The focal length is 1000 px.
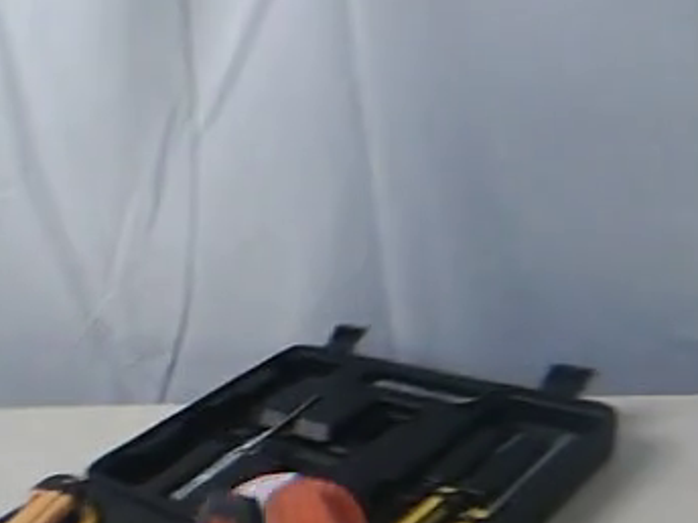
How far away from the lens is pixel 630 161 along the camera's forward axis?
0.696 m

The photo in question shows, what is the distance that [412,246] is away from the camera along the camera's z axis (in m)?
0.762

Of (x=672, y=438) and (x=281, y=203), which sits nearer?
(x=672, y=438)

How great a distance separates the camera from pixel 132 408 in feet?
2.528

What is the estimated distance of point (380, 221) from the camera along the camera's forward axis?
2.501 feet

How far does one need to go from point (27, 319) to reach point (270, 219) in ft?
0.911

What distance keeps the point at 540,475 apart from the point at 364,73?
31.4cm

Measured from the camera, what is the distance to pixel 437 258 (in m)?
0.759

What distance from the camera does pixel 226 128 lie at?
2.530ft

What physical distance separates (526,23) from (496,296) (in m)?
0.199

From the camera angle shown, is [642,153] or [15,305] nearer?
[642,153]

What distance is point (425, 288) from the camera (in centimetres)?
77.3

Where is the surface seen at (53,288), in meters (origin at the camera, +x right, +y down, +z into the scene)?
(-0.267, 0.025, 0.886)

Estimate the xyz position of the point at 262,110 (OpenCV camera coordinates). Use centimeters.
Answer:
(-6.5, -11.4, 75.6)

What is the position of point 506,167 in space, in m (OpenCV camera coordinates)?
(0.110, -0.066, 0.720)

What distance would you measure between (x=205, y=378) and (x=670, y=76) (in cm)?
44.5

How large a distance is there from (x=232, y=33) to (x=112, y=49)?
0.339 ft

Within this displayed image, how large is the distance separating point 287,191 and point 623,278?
10.05 inches

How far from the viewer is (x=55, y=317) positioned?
0.898 meters

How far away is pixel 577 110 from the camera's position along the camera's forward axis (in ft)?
2.271
